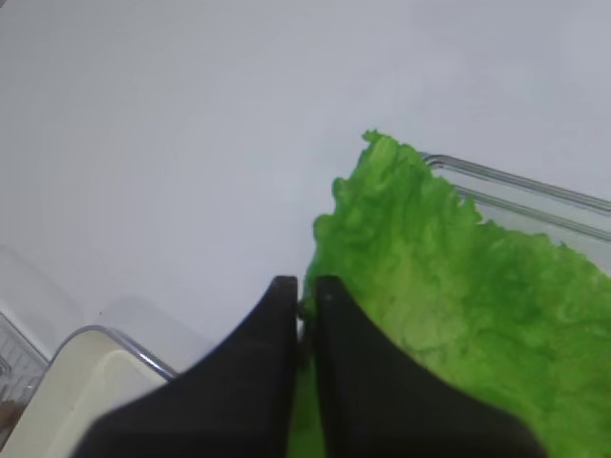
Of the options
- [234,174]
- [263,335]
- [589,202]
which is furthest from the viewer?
[234,174]

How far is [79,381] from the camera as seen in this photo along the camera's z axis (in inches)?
11.56

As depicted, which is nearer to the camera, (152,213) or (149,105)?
(152,213)

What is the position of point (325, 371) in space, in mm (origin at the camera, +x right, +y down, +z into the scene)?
(3, 31, 92)

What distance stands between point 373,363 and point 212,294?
0.737 ft

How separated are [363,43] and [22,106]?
1.179 feet

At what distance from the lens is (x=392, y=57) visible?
301 mm

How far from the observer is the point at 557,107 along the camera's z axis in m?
0.243

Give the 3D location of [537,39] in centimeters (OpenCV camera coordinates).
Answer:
(12.8, -9.8, 26.3)

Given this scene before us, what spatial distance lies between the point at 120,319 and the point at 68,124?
0.694 feet

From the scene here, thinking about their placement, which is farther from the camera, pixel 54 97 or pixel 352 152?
pixel 54 97

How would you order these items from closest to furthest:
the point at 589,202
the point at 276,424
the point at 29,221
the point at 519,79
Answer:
the point at 276,424
the point at 589,202
the point at 519,79
the point at 29,221

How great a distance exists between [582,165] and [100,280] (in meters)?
0.307

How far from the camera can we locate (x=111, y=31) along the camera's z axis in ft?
1.501

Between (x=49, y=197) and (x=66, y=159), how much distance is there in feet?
0.116

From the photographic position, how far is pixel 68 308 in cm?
33.5

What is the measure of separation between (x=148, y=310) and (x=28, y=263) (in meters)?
0.139

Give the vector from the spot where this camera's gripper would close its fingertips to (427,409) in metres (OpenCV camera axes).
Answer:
(0.015, -0.001, -0.064)

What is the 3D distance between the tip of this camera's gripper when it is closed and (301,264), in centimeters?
14.7

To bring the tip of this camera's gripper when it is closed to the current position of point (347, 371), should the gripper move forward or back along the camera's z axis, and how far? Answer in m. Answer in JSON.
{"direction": "back", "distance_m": 0.050}

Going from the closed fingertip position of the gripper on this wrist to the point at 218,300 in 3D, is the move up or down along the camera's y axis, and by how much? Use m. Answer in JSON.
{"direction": "down", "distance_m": 0.027}

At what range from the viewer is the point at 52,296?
346mm

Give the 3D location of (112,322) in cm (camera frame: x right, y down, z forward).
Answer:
(-13.1, 7.2, 31.3)

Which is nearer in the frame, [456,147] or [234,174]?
[456,147]

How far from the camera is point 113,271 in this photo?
1.084 feet

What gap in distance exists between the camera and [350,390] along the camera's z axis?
6.5 centimetres

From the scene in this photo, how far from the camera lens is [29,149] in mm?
436
